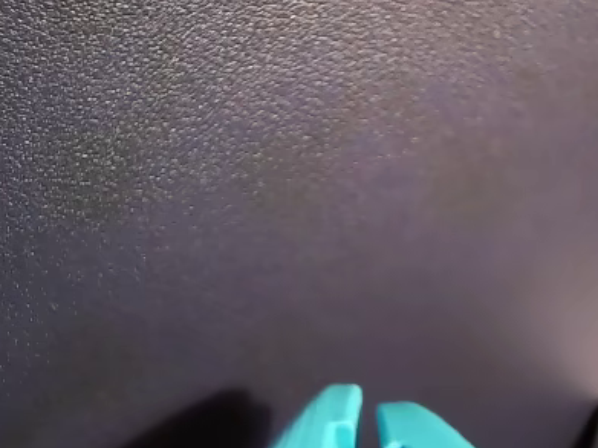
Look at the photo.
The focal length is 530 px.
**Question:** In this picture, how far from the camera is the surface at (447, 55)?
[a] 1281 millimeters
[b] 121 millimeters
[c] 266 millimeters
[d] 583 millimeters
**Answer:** [b]

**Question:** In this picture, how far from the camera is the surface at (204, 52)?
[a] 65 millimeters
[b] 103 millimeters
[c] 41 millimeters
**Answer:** [b]

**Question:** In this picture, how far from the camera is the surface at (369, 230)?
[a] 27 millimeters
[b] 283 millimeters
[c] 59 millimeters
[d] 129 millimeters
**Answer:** [d]

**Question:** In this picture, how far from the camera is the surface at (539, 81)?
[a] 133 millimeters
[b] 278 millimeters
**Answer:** [a]

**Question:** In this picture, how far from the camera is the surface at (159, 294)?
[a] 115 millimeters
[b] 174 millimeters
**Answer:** [a]

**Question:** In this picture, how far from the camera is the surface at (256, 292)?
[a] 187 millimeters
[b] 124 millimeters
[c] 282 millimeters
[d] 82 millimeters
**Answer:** [b]

